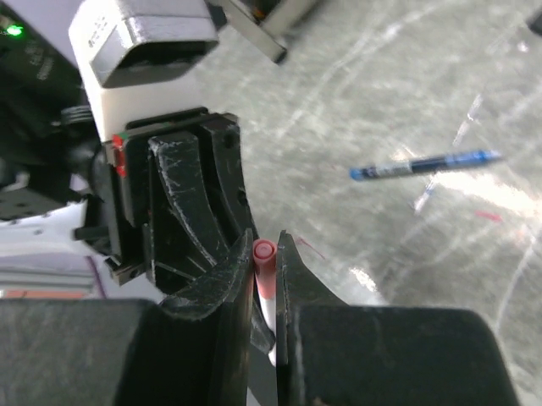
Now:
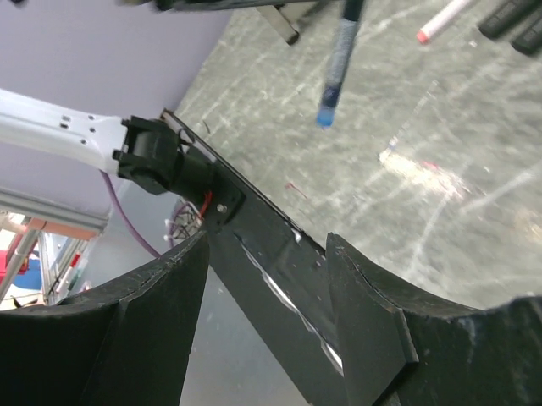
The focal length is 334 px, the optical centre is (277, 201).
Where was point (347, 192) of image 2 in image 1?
[378, 252]
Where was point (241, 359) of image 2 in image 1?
out of view
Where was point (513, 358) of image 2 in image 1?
on the gripper
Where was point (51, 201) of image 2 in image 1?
[28, 268]
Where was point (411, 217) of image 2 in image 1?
[473, 291]
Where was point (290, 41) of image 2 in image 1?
[277, 60]
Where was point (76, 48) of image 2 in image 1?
hidden
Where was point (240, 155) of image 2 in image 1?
hidden
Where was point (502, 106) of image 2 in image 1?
out of view
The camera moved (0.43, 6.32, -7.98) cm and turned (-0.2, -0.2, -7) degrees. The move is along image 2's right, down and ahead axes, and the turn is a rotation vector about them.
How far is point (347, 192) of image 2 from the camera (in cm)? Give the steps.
Same point in image 1: (378, 252)
Lens distortion: small
Corrected for the turn = (378, 252) rotated by (0.2, 0.2, 7) degrees = (372, 263)
Shift in y = 263 - 192 = 71 px
Pixels from centre = 263 - 201 = 62 px
Depth = (focal length * move down - pixels from centre * move ahead) / shift = (334 * 6.32 - 62 * (-7.98)) / 71 = (2110.88 - (-494.76)) / 71 = 2605.64 / 71 = 36.7 cm
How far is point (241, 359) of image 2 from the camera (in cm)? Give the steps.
Same point in image 1: out of view, so can't triangulate
Depth by eye ≈ 38.1 cm
